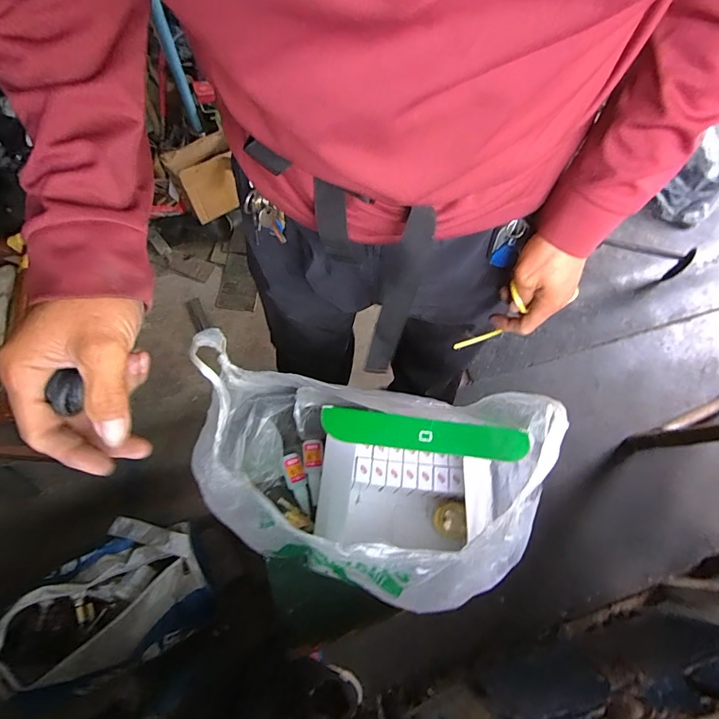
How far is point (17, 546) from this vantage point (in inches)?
33.81

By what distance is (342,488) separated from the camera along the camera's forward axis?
0.57 metres

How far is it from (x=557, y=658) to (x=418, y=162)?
975mm

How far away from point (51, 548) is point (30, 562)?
4.0 cm

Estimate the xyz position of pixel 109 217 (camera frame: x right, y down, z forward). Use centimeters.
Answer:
(-15.8, -9.0, 26.5)

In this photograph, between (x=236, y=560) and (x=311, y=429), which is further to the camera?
(x=236, y=560)

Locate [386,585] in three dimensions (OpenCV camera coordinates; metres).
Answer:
(0.029, 0.242, 0.450)

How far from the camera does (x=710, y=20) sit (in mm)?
266

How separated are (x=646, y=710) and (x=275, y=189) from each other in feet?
2.36

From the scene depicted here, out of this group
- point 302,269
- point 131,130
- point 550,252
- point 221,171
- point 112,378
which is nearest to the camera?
point 112,378

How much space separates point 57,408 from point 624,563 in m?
1.12

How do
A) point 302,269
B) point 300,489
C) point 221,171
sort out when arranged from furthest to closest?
point 221,171
point 300,489
point 302,269

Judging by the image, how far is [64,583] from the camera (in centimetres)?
66.5

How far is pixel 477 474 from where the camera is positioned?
0.58m

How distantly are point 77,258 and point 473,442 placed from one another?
38.5 centimetres

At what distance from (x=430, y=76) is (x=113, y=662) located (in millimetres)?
831

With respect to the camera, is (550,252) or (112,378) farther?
(550,252)

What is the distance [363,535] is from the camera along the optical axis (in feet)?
2.14

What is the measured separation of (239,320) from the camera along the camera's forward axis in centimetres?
117.0

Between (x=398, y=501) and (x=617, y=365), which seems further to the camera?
(x=617, y=365)

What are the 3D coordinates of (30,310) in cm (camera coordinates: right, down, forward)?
(-19.4, -2.9, 24.6)

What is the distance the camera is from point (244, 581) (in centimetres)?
85.2

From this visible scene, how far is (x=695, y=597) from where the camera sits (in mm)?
834
